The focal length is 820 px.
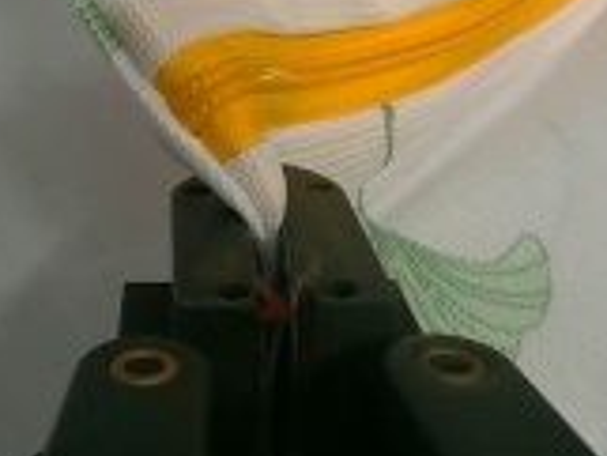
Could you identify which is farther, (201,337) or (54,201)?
(54,201)

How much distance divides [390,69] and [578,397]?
75 mm

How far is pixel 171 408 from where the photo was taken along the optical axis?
66mm

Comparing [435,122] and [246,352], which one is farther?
[435,122]

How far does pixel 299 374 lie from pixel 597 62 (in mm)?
148

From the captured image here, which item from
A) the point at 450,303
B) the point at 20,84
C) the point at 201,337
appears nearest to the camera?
the point at 201,337

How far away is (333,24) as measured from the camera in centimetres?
14.9

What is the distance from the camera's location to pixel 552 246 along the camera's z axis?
0.575 ft

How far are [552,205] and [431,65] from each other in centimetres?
3.9

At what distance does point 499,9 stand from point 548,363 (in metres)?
0.075

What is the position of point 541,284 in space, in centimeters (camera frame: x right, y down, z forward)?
(4.6, 1.1, 17.2)

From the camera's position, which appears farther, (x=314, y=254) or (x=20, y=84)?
(x=20, y=84)

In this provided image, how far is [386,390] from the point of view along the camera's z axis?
7.3 cm

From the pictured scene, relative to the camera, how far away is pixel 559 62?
0.643 feet

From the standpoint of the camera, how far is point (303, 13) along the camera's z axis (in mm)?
145

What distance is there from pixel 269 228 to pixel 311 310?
0.060ft

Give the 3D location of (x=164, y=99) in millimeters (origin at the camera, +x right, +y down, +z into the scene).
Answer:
(-18, -16, 101)

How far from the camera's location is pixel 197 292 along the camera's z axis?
8.1 cm

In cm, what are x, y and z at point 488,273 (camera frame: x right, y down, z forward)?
(3.5, 0.9, 16.5)

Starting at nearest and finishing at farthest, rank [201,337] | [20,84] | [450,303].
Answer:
[201,337] < [20,84] < [450,303]

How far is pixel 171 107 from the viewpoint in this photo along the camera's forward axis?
0.331ft

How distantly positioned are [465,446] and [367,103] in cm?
9.5

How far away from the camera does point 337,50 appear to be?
0.475 feet
